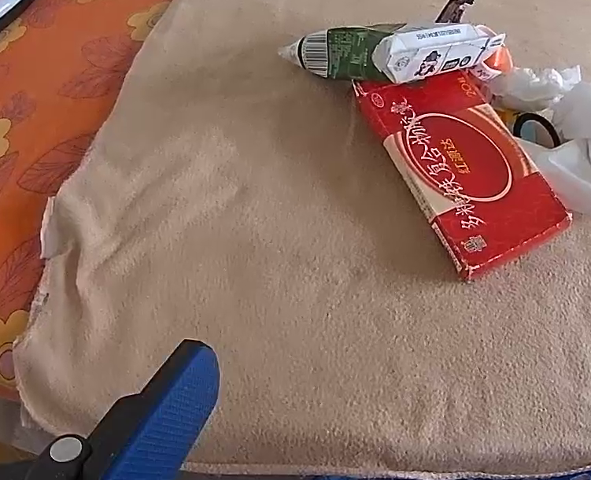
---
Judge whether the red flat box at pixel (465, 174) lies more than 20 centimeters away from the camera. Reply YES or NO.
YES.
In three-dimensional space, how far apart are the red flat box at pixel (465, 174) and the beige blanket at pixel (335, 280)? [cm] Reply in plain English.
Straight-line distance, the red flat box at pixel (465, 174) to the beige blanket at pixel (335, 280): 9.9 centimeters.
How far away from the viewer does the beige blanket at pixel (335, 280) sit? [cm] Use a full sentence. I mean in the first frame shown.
Along the camera's viewing axis, the beige blanket at pixel (335, 280) is 26.5 centimeters out.
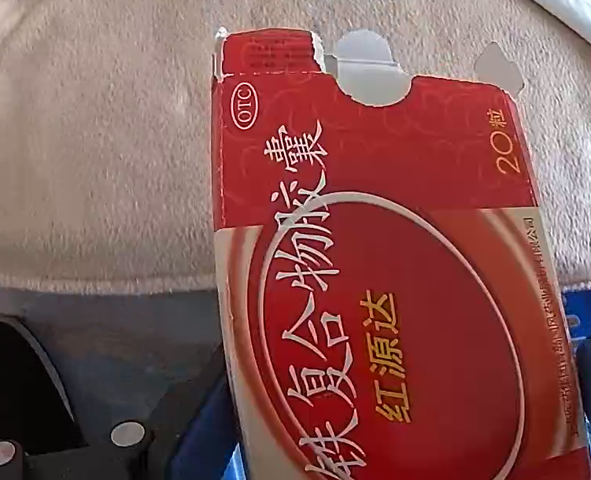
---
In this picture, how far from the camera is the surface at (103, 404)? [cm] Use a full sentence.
From the viewpoint of this photo, the surface at (103, 404) is 44.8 centimeters away.
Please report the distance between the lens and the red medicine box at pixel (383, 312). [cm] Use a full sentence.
The red medicine box at pixel (383, 312) lies at roughly 9.6 centimeters from the camera.
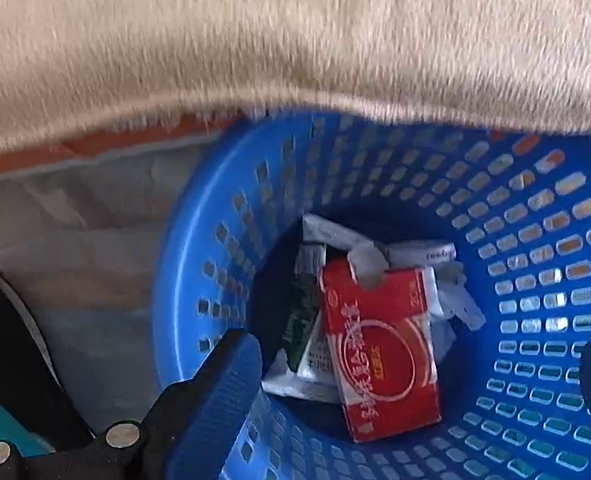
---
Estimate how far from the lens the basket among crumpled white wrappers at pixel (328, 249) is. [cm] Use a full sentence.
The z-distance from the camera to the basket among crumpled white wrappers at pixel (328, 249) is 38.6 centimeters.
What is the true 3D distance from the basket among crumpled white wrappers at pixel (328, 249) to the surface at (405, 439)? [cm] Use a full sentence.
The distance of the basket among crumpled white wrappers at pixel (328, 249) from the surface at (405, 439) is about 16.8 centimeters.
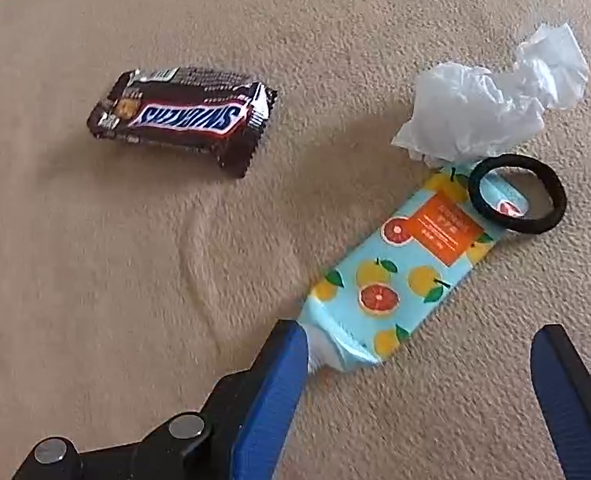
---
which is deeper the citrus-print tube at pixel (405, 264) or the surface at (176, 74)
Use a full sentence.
Of the citrus-print tube at pixel (405, 264) and the surface at (176, 74), the one farther from the camera is the surface at (176, 74).
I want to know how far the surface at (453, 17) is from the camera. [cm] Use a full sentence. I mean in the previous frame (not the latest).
In camera coordinates, the surface at (453, 17) has a depth of 14.4 centimeters.
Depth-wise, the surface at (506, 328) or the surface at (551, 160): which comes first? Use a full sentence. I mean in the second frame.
Between the surface at (506, 328) and the surface at (551, 160), the one closer to the camera is the surface at (506, 328).
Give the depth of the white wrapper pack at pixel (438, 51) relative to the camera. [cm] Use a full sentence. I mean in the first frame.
From where the picture was taken, the white wrapper pack at pixel (438, 51) is about 25.7 centimeters away.
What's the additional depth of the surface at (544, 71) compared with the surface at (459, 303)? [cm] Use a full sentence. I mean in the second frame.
The surface at (544, 71) is more remote from the camera than the surface at (459, 303) by 11.3 centimeters.
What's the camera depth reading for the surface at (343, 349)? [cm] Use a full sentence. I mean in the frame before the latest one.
From where the picture was taken, the surface at (343, 349) is about 36.0 centimeters away.
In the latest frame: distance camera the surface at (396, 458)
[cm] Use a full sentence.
The surface at (396, 458) appears at a camera distance of 15.4 centimeters.
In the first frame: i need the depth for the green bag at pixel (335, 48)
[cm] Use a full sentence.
The distance from the camera to the green bag at pixel (335, 48) is 32.3 centimeters.
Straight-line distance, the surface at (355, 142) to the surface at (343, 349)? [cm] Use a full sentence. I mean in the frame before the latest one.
From the surface at (355, 142) to the surface at (343, 349) it is 16.1 centimeters.
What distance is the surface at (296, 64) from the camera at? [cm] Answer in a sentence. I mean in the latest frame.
The distance between the camera and the surface at (296, 64) comes out to 22.1 centimeters.
